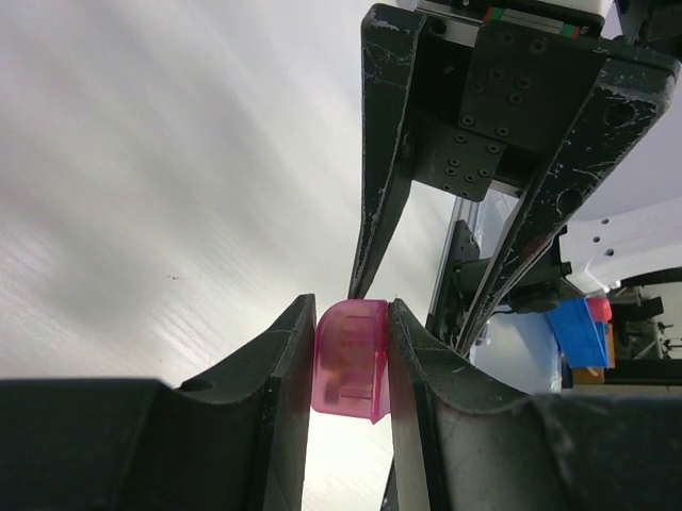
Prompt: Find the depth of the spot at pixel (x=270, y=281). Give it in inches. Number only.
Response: 11.8

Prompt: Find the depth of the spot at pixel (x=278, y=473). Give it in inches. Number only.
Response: 2.8

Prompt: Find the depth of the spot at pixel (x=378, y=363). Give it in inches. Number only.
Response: 5.2

